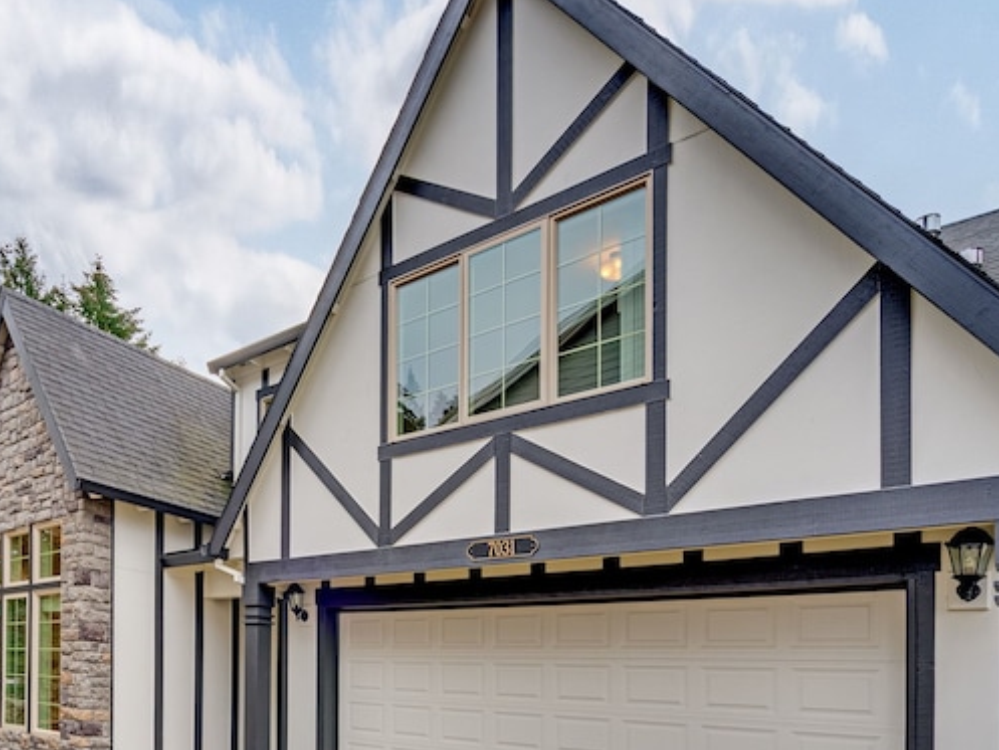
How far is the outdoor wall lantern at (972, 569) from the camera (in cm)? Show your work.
Endpoints: (960, 530), (975, 600)
Real span ≈ 37.2 cm
Span in pixels = √((975 - 960)² + (600 - 530)²) = 72 px
Focal length ≈ 870 px
Depth = focal length · real span / span in pixels = 870 · 37.2 / 72 = 449.5 cm
